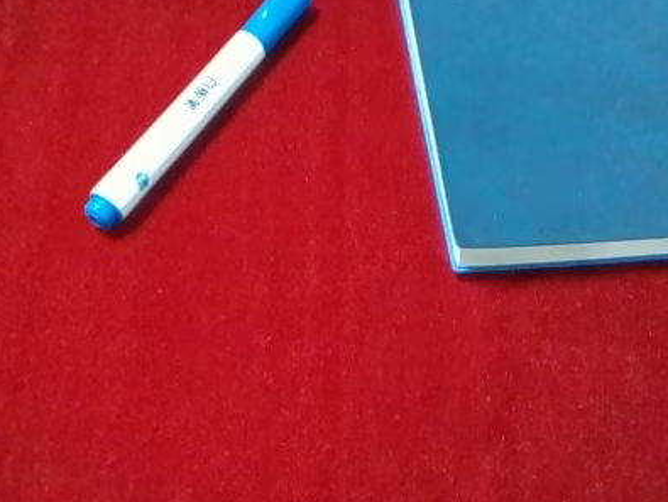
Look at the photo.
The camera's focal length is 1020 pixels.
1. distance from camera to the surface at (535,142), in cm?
40.2 cm
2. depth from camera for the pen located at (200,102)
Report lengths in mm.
405 mm
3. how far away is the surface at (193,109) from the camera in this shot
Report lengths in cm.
40.2 cm
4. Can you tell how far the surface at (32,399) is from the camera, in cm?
35.5 cm
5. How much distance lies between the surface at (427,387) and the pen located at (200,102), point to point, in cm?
14.3 cm
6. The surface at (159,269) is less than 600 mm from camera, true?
Yep
